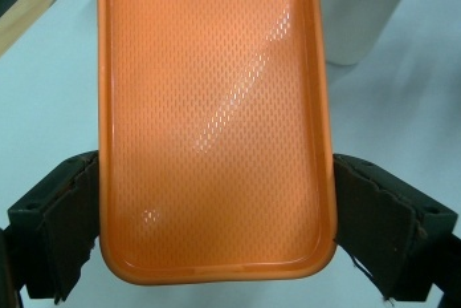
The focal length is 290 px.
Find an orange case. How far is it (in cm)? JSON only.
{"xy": [217, 207], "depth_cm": 9.2}
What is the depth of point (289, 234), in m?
0.091
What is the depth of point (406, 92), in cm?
23.5
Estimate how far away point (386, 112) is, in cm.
23.1
